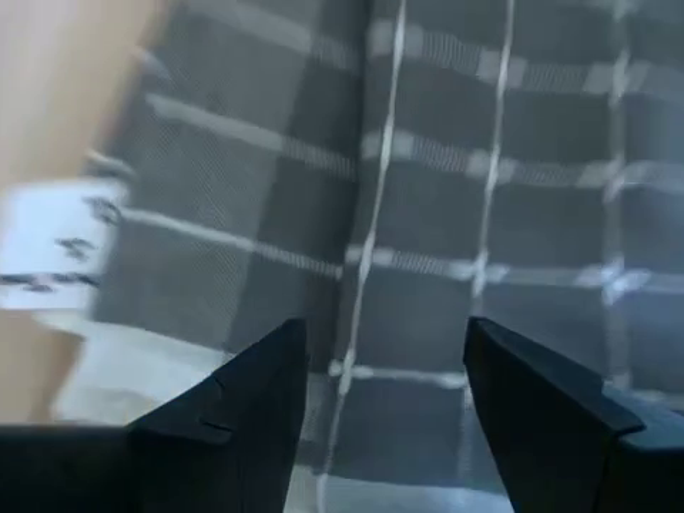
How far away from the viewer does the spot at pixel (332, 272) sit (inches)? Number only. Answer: 5.8
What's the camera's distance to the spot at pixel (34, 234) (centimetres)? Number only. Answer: 14.0
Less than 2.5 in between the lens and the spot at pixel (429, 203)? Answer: nope
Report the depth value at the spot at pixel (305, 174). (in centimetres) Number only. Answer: 14.8
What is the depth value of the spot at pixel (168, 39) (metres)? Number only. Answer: 0.147
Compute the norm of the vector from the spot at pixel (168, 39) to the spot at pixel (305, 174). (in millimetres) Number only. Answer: 62
